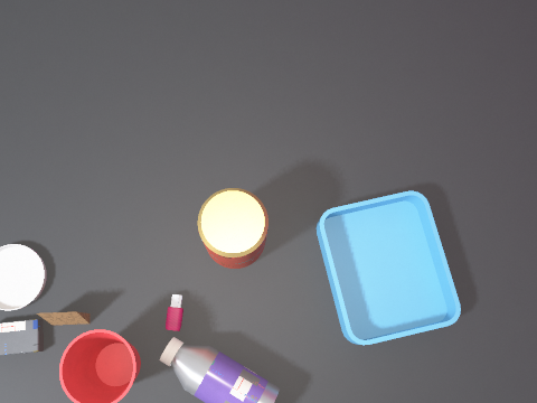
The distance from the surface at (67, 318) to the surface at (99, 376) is 0.077 m.
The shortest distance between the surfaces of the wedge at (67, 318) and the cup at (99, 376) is 0.031 m.
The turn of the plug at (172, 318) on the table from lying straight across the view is 84°.
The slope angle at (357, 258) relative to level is 0°.
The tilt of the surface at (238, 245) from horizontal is 1°.
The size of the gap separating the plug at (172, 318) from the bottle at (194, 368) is 0.011 m.
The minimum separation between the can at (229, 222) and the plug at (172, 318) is 0.056 m.
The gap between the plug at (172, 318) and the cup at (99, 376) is 0.040 m.
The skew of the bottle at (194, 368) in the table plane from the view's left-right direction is 30°.
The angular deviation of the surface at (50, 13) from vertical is 90°.
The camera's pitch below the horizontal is 77°.
